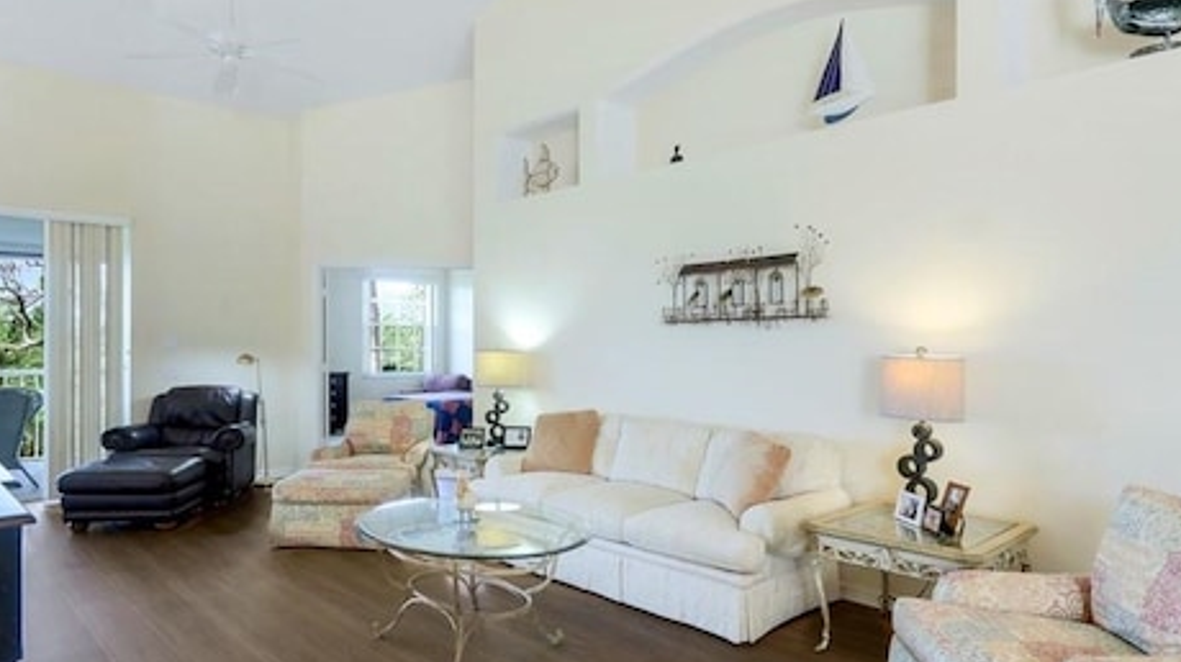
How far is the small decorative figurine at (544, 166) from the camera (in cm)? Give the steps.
Endpoints: (542, 143), (541, 192)
Real span: about 38.1 cm
Span in pixels = sqrt((542 - 541)^2 + (192 - 143)^2) = 49 px
Focal length: about 750 px
Depth = focal length * real span / span in pixels = 750 * 38.1 / 49 = 583.2 cm
